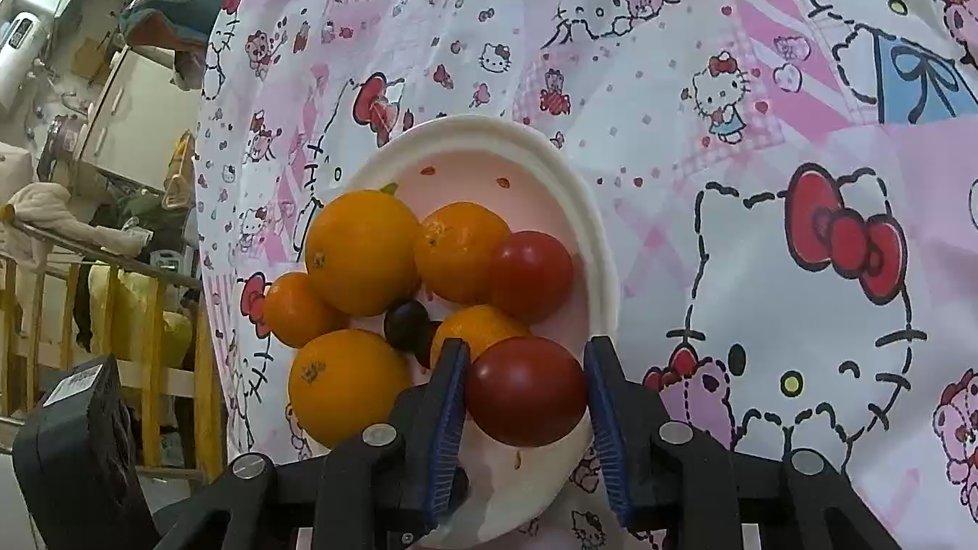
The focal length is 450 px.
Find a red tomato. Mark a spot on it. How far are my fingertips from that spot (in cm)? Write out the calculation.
Where the fingertips would meet: at (530, 362), depth: about 12.9 cm
Red tomato: at (534, 264), depth: about 15.2 cm
Forward = object depth - fingertip depth = 15.2 - 12.9 = 2.3 cm
Right of the fingertips: about 0.1 cm
Down from the fingertips: about -2.8 cm
Distance = sqrt(forward^2 + right^2 + down^2) = sqrt(2.3^2 + 0.1^2 + (-2.8)^2) = 3.6 cm
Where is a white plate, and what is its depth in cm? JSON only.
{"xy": [494, 163], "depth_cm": 19.8}
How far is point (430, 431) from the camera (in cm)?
8.0
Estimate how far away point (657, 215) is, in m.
0.155
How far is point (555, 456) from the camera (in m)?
0.140
